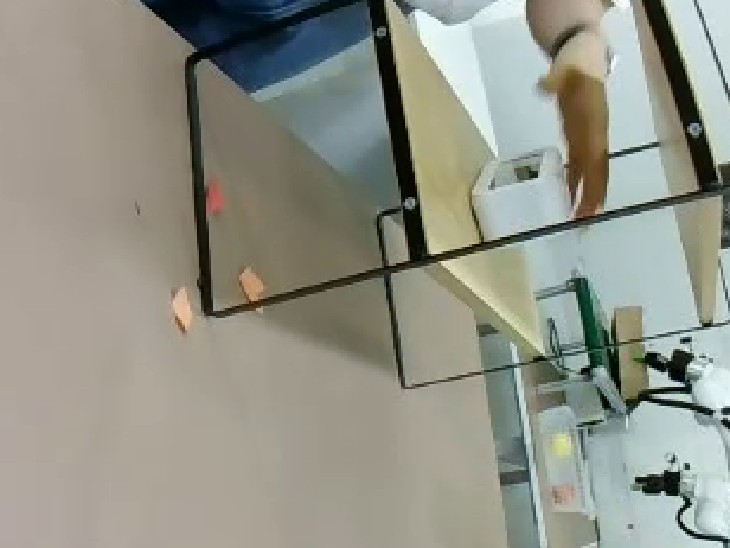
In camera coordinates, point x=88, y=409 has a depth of 432 mm.
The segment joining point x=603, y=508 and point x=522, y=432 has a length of 1283 mm.
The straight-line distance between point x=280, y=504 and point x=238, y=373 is 101 mm.
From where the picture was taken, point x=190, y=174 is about 601 mm away.
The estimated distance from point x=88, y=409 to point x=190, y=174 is 222 mm.
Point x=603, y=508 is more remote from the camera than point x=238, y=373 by 2579 mm.
